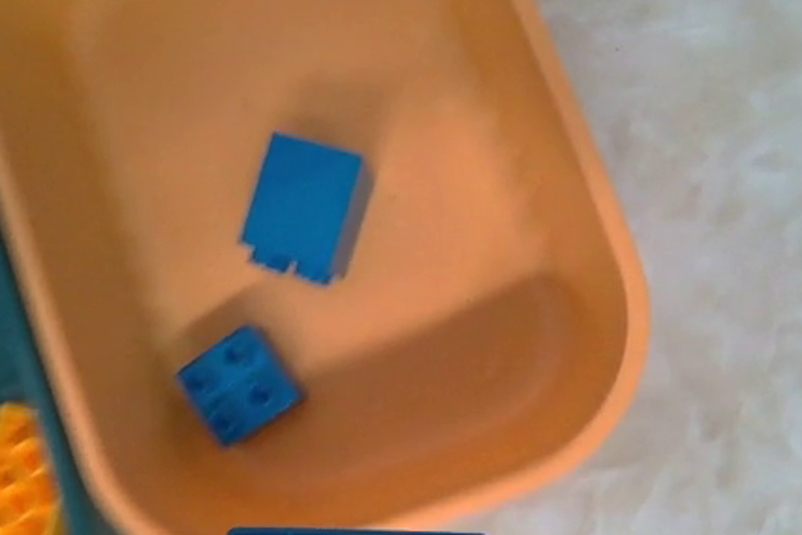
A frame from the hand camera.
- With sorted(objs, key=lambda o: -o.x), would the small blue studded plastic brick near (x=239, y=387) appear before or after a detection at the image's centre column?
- After.
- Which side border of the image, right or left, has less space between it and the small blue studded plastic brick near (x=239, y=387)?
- Left.
